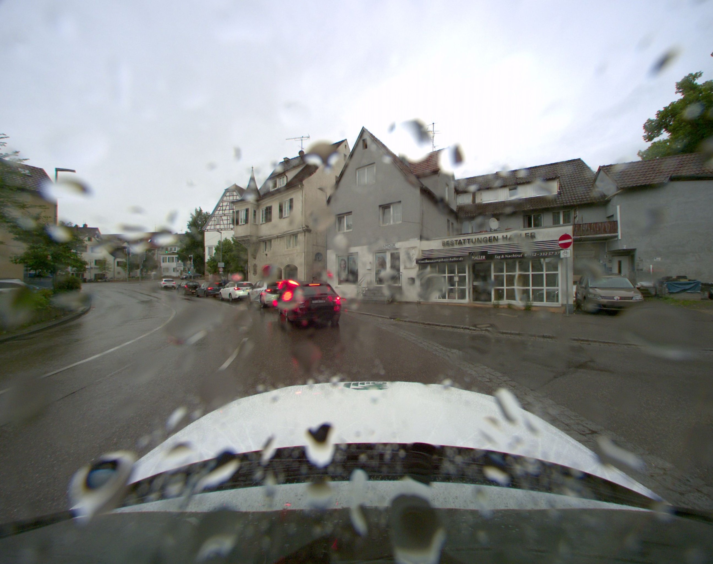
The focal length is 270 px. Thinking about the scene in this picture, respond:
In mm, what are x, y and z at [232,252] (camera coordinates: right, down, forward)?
(-21047, -4426, 43386)

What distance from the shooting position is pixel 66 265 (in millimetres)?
12614

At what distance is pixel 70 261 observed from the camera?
12.5m

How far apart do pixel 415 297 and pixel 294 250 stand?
39.6ft

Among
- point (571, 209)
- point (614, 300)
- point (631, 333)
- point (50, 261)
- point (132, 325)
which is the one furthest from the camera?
point (571, 209)

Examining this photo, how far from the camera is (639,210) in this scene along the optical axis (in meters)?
17.6

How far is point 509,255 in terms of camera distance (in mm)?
12373

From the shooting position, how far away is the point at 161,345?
6784 millimetres

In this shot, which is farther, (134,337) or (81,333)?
(81,333)

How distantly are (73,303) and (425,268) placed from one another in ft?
59.3

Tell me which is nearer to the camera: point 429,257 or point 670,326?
point 670,326

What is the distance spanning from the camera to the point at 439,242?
15.1 meters

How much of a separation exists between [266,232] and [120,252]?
66250 millimetres

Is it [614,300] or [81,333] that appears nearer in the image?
[81,333]

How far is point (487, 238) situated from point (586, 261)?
12004 mm

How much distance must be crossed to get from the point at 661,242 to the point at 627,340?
16.6m

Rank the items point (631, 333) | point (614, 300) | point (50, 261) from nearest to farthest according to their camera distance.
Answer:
point (631, 333) < point (614, 300) < point (50, 261)

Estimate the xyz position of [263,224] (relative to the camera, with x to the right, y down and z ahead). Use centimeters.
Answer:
(-951, -529, 2580)

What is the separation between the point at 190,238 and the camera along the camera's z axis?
7010 centimetres

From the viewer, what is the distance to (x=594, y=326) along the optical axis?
8392mm

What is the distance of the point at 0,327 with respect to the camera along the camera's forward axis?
27.5 feet

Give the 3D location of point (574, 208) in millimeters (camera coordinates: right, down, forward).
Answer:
(16003, -5361, 20060)

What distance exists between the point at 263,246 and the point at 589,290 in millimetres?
25018
